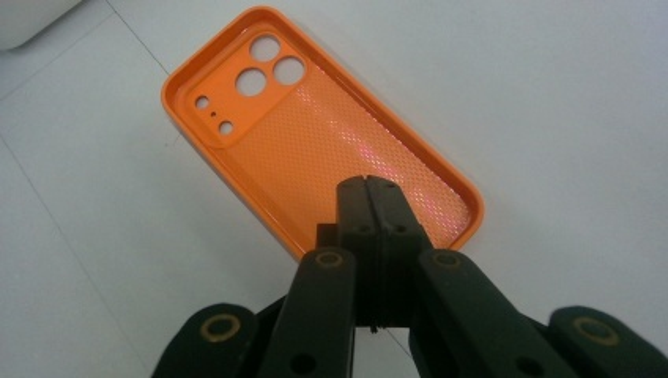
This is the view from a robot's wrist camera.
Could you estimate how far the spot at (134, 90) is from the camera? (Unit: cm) 18.6 cm from the camera.
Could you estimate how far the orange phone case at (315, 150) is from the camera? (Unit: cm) 16.5 cm from the camera.
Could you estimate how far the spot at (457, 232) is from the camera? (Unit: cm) 15.1 cm from the camera.
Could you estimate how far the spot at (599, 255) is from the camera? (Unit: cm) 14.3 cm from the camera.
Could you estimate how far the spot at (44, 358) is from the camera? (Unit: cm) 15.8 cm from the camera.
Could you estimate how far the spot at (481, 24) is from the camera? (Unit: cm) 17.3 cm from the camera.
